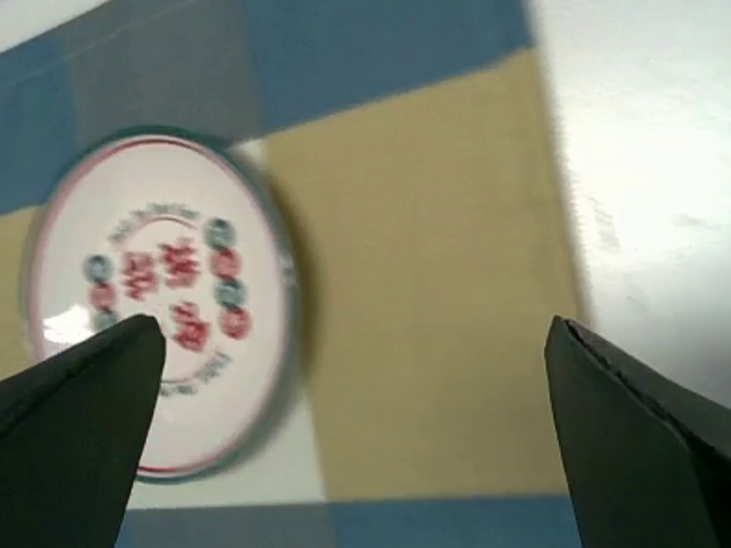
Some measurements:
(1) Looking at the image, how far left or right of the fingertips is the plate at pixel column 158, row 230, in centimetres?
Solution: 12.7 cm left
(2) Checking: how far is the plate from my camera right now, in centimetres?
Solution: approx. 42.6 cm
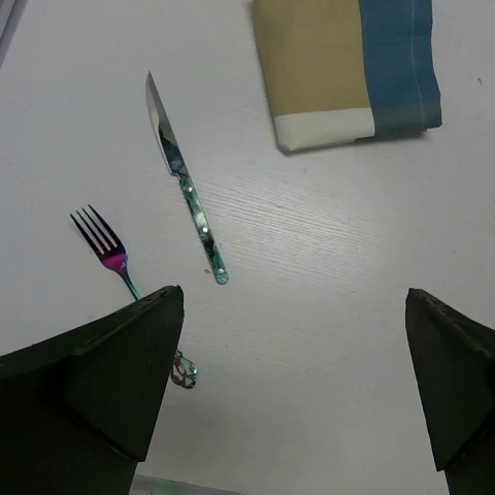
(3) Looking at the image, how far left or right of the fingertips is the iridescent pink fork, in centimetres?
Solution: 20.0 cm left
(4) Checking: how far is the green marbled handle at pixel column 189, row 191 from my camera right now, in centimetres?
Solution: approx. 42.2 cm
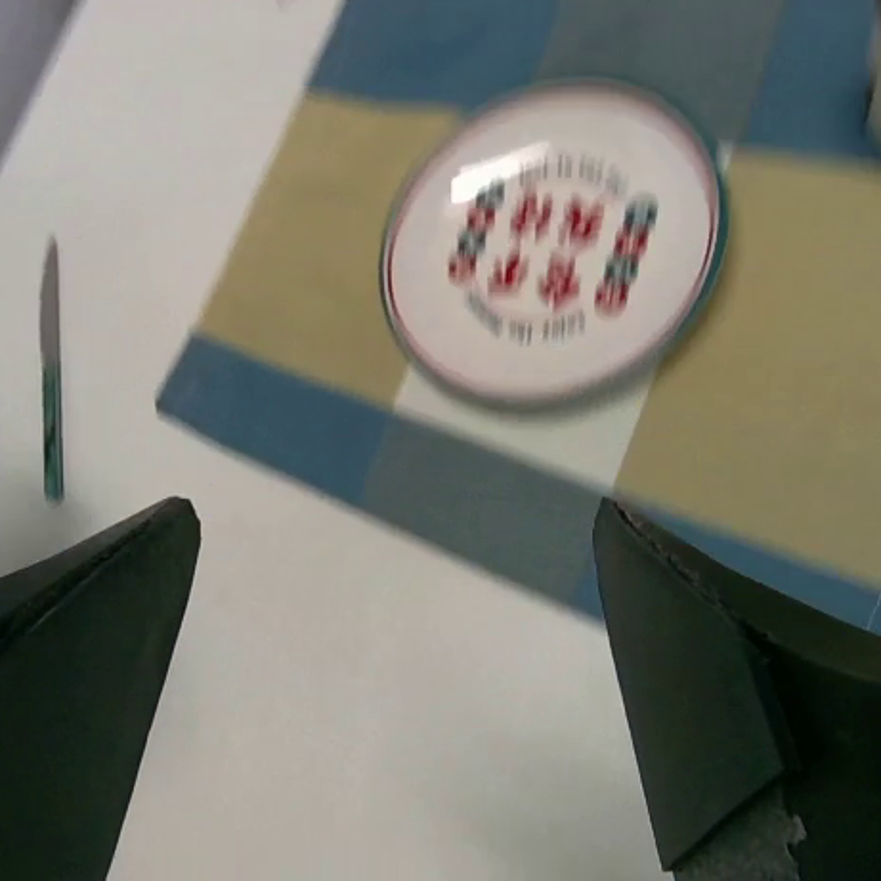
(5) Looking at the image, how far left or right of the fingertips is the plate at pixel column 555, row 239, in centimetres?
Solution: 7.9 cm right
(6) Checking: how far is the placemat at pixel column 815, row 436 from my camera right now, in centimetres?
Solution: approx. 35.2 cm
